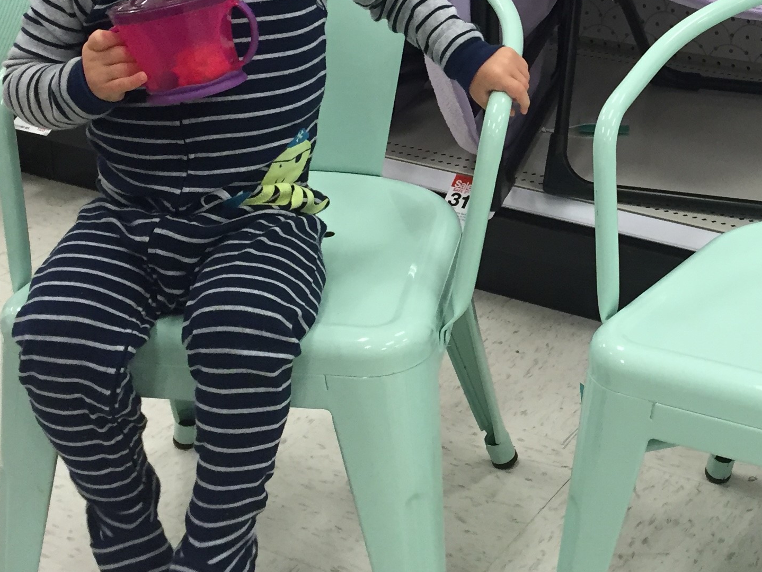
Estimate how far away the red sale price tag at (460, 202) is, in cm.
194.6
